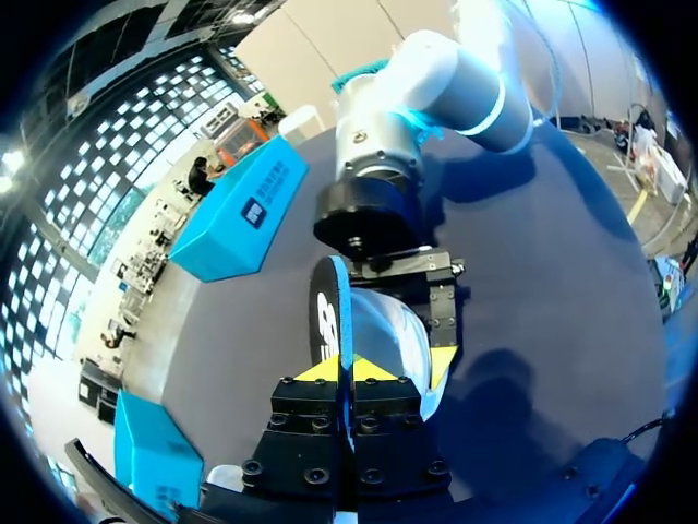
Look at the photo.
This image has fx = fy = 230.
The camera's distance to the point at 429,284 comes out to 17.0 centimetres.
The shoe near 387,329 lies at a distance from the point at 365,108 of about 23.1 centimetres.
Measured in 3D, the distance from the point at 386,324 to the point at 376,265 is 6.8 centimetres.
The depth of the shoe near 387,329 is 13.4 centimetres.
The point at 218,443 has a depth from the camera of 25.4 centimetres.
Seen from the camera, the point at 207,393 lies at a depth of 33.2 centimetres.
